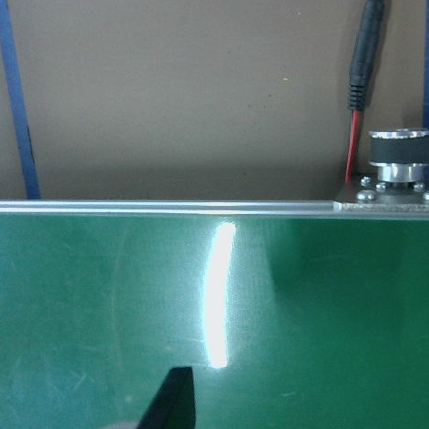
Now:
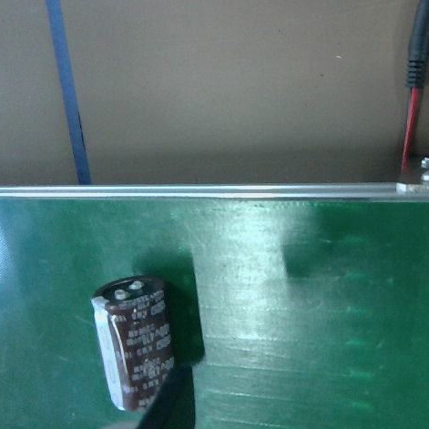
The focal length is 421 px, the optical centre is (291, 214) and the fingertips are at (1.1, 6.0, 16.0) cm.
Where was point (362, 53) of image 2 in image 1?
[307, 76]
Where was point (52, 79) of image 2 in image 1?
[1, 93]
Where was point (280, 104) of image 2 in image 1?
[231, 122]
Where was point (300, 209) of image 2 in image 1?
[258, 225]
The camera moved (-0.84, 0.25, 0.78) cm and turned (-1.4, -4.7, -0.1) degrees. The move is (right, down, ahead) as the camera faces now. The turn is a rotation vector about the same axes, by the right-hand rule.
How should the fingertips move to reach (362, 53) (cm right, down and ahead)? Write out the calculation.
In image 1: (307, 76)
Lens distortion: small
Corrected for the turn = (307, 76) rotated by (1.4, 4.7, 0.1) degrees = (342, 64)
Disparity in x = 342 − 362 = -20 px
Pixels from centre = 342 − 291 = 51 px
Depth = (focal length × move right − pixels from centre × move ahead) / disparity = (421 × (-0.84) − 51 × 0.78) / (-20) = (-353.64 − 39.78) / (-20) = -393.42 / (-20) = 19.7 cm
Right of the camera = (x − centre x) × depth / focal length = (362 − 291) × 19.7 / 421 = 3.3 cm
Down from the camera = (y − centre y) × depth / focal length = (53 − 214) × 19.7 / 421 = -7.5 cm
From the fingertips = (right, down, depth) − fingertips = (3.3, -7.5, 19.7) − (1.1, 6.0, 16.0) = (2.2, -13.5, 3.7) cm
Would the fingertips close on that exact spot? no
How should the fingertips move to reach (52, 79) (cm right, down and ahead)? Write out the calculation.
In image 1: (1, 93)
Lens distortion: small
Corrected for the turn = (1, 93) rotated by (1.4, 4.7, 0.1) degrees = (48, 88)
Disparity in y = 88 − 79 = 9 px, too small to triangulate
Depth ≈ 25.9 cm
Right of the camera = (x − centre x) × depth / focal length = (52 − 291) × 25.9 / 421 = -14.7 cm
Down from the camera = (y − centre y) × depth / focal length = (79 − 214) × 25.9 / 421 = -8.3 cm
From the fingertips = (right, down, depth) − fingertips = (-14.7, -8.3, 25.9) − (1.1, 6.0, 16.0) = (-15.8, -14.3, 9.9) cm
Would the fingertips close on that exact spot? no
